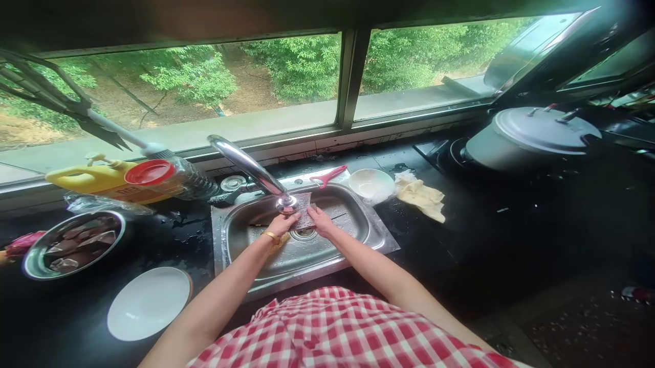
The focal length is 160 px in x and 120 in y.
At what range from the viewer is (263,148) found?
0.557 metres

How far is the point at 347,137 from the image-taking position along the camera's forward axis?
62.0cm

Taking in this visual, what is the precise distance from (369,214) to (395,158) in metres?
0.339

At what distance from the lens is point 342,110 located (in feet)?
1.608

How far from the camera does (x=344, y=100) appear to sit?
1.494 feet

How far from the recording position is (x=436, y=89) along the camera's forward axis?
752 mm

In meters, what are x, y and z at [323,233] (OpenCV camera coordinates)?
(-0.010, 0.179, 0.422)

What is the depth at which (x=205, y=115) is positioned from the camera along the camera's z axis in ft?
19.480

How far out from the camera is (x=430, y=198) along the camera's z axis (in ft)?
1.747

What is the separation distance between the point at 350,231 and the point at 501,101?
916mm

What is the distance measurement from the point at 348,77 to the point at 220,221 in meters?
0.656

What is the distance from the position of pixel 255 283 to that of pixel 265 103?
25.777 feet

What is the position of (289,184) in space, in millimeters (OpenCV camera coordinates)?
(-141, 10, 592)

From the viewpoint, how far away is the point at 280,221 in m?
0.410

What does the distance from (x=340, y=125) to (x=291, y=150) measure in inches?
8.31

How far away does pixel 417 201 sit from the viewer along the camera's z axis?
523mm

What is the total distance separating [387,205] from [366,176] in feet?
0.495

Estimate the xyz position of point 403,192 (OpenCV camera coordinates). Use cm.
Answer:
(26.0, 4.7, 55.2)
